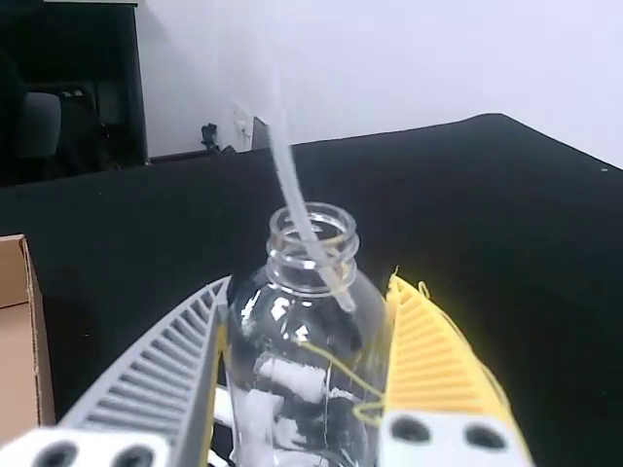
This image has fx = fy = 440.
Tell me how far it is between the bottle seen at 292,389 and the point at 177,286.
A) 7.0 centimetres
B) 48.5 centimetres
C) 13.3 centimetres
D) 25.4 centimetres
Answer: D) 25.4 centimetres
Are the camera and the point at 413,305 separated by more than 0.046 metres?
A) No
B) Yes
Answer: B) Yes
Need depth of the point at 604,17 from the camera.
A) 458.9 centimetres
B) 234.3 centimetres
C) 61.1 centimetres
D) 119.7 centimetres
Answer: C) 61.1 centimetres
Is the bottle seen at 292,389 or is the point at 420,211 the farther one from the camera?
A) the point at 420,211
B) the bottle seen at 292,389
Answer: A) the point at 420,211
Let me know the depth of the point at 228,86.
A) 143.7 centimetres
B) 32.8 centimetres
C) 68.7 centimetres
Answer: A) 143.7 centimetres
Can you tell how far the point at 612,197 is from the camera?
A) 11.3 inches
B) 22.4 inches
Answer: B) 22.4 inches
